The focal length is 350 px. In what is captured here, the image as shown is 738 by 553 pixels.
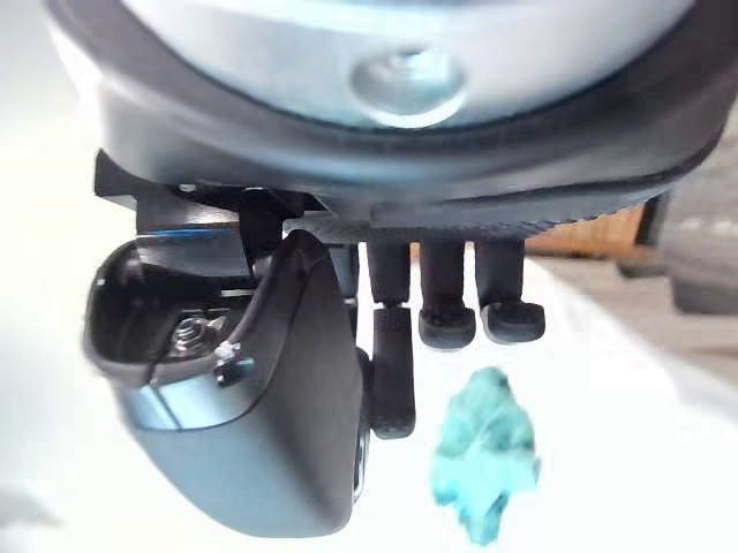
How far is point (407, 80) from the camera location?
43 millimetres

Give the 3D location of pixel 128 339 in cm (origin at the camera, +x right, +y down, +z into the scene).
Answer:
(-3.7, 0.9, 5.2)

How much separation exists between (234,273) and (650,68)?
70 mm

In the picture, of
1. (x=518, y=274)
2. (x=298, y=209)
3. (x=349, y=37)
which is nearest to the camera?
(x=349, y=37)

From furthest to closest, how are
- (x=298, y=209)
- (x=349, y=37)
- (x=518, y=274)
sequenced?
(x=518, y=274), (x=298, y=209), (x=349, y=37)

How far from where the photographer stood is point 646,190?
0.06m

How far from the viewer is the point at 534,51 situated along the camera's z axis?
0.04m

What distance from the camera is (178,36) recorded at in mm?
40

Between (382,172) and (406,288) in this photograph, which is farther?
(406,288)

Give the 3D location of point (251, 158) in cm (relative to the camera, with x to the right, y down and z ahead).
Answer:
(-1.7, -1.7, 4.8)

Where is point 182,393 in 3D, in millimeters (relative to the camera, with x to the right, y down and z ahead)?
(-25, 15, 45)

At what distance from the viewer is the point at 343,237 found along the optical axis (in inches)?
3.90

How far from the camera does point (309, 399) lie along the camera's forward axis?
0.06 meters

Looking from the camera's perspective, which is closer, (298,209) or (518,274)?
(298,209)

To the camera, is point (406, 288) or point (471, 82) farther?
point (406, 288)

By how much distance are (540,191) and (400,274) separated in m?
0.08

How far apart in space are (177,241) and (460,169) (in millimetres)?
46

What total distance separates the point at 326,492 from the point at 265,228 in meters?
0.05

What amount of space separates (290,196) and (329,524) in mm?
65

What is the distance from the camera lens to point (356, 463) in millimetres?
87

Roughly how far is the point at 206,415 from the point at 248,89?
4.3 centimetres

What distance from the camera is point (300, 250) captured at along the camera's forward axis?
63 mm

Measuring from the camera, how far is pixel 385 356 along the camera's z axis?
0.13m
